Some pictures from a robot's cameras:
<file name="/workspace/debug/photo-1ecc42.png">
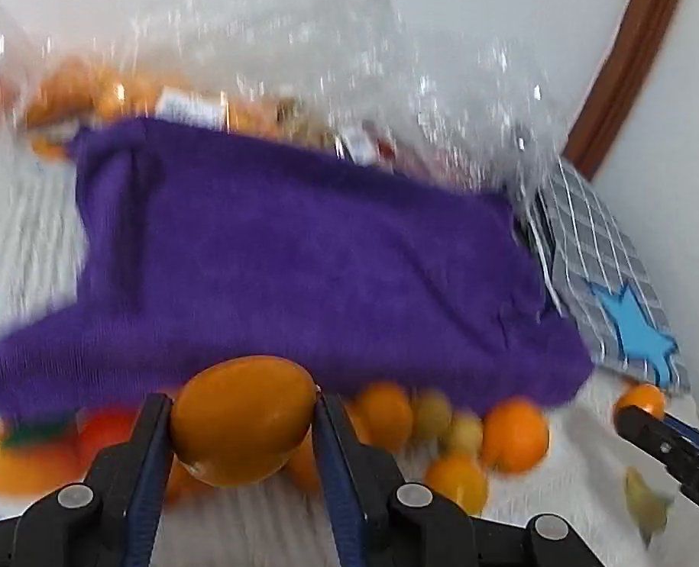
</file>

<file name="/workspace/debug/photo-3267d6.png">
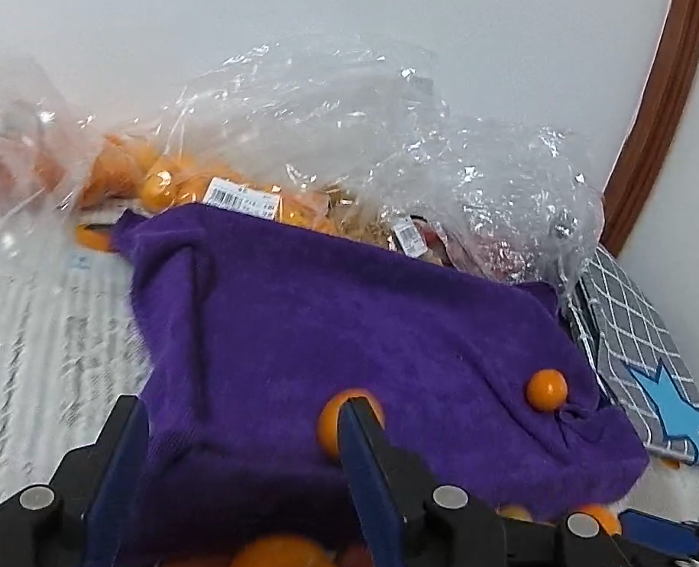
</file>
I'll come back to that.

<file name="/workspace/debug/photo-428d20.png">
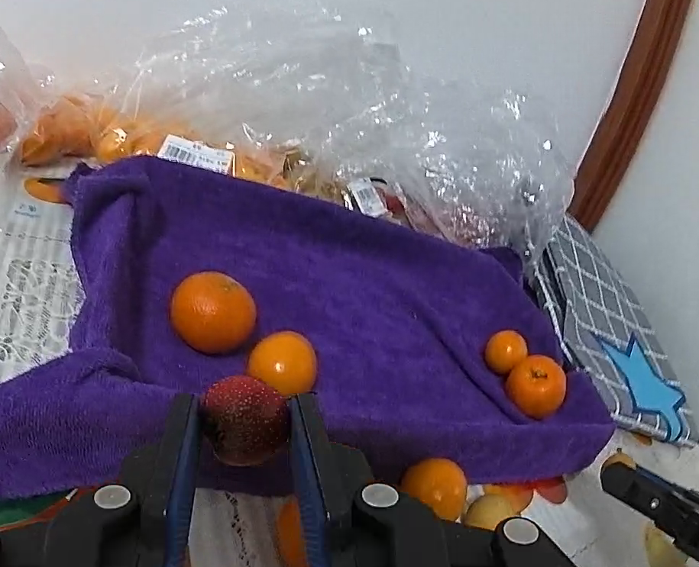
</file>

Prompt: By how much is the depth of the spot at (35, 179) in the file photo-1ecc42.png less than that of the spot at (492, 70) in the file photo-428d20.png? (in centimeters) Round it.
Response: 29 centimeters

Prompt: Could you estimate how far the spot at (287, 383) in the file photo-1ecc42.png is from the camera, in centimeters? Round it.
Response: 11 centimeters

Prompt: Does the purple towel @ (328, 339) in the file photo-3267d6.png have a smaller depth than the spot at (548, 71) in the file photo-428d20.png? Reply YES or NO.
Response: YES

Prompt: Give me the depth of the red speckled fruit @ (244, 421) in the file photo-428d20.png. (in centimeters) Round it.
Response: 11 centimeters

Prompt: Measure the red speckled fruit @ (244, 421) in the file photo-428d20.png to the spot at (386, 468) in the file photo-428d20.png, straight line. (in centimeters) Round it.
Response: 10 centimeters

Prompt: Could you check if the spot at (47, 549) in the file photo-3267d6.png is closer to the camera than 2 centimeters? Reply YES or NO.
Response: NO

